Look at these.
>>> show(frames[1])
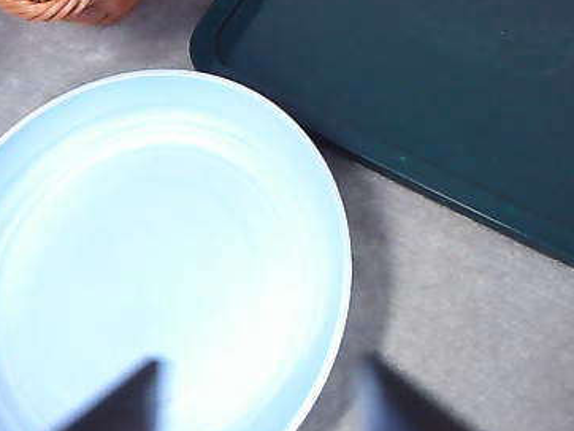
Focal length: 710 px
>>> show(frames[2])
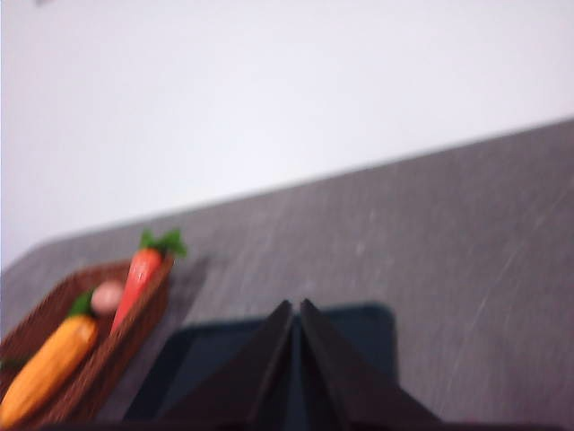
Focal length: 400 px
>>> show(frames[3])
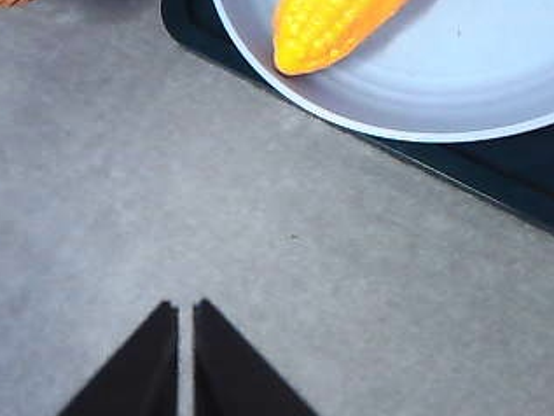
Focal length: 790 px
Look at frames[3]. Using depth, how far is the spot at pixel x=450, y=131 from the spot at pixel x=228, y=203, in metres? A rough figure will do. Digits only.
0.10
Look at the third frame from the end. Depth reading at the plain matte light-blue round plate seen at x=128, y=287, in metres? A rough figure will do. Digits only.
0.32
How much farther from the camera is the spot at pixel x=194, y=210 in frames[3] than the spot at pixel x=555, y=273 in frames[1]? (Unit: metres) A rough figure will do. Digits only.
0.06
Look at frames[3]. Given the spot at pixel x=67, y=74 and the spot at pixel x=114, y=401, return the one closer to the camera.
spot at pixel x=114, y=401
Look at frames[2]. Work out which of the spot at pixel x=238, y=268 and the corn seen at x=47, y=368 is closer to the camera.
corn seen at x=47, y=368
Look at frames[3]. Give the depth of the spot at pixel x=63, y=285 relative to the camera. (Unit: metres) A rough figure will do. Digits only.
0.34
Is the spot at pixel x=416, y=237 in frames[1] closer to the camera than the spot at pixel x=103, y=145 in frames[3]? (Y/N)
Y
